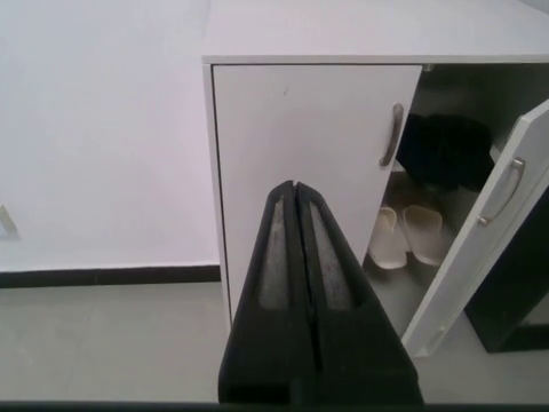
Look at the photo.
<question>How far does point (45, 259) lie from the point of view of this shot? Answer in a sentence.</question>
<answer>It's roughly 36.8 inches from the lens.</answer>
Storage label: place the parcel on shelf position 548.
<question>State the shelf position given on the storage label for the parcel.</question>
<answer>548</answer>
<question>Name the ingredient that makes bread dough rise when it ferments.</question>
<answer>yeast</answer>
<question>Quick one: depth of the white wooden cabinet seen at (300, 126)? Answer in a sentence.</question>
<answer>The depth is 17.3 inches.</answer>
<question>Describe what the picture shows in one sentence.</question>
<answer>A black gripper points toward a white cabinet with one door open, showing pale shoes and a dark item inside, next to a white wall.</answer>
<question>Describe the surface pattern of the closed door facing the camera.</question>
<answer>plain white, no pattern</answer>
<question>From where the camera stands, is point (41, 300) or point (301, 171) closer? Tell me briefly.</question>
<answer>Should be point (301, 171).</answer>
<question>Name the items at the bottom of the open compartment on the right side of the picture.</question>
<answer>a pair of pale slippers or clogs</answer>
